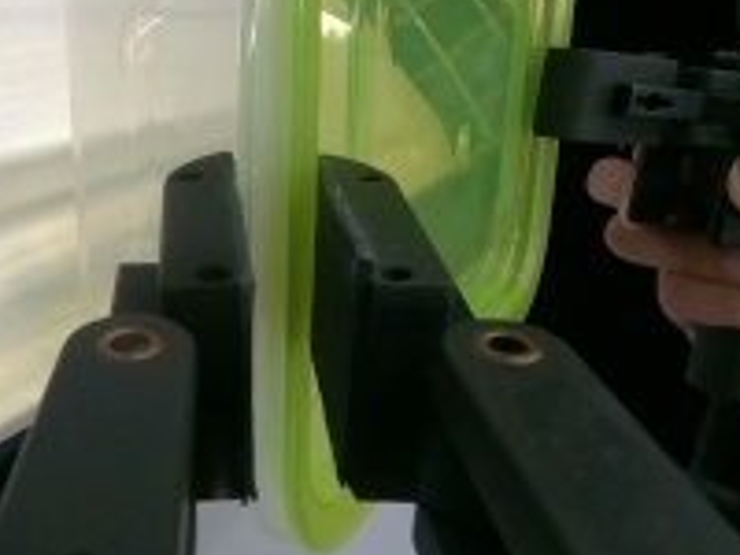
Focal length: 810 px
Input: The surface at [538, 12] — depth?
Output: About 21 cm
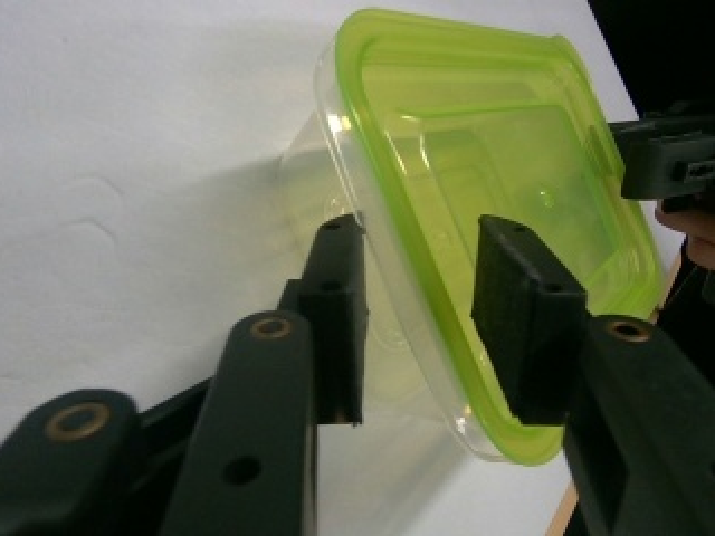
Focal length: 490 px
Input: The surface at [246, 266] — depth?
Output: About 13 cm
